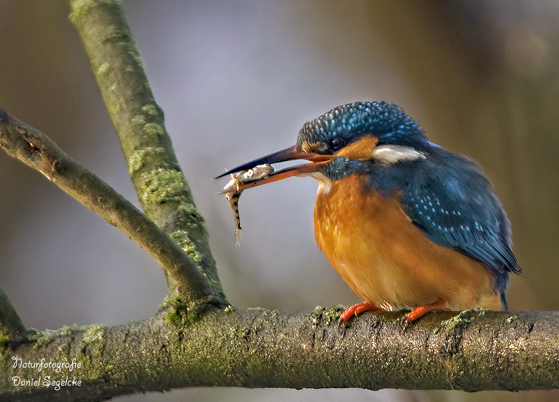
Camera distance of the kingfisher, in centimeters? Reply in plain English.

Roughly 34.0 cm from the viewpoint.

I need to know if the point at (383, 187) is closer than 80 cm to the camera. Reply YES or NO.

YES

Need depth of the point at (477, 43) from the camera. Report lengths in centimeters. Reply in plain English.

Roughly 46.1 cm.

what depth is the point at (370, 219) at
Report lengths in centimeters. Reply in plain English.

Its depth is about 34.1 cm.

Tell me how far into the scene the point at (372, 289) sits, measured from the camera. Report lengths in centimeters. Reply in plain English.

Maybe 34.9 cm.

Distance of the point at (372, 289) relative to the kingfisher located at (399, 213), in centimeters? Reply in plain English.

They're about 3.2 cm apart.

